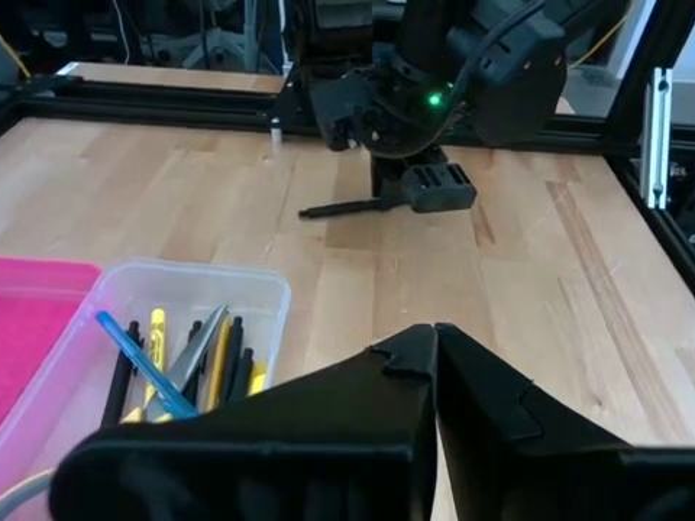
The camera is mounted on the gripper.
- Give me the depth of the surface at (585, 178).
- About 522 mm.
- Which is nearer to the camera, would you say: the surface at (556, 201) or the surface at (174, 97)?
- The surface at (556, 201) is closer to the camera.
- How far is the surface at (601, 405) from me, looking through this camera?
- About 308 mm.
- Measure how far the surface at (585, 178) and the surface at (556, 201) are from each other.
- 70 mm or so.
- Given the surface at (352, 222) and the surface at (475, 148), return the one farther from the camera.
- The surface at (475, 148), I'd say.
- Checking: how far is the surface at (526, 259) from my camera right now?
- Somewhere near 417 mm.
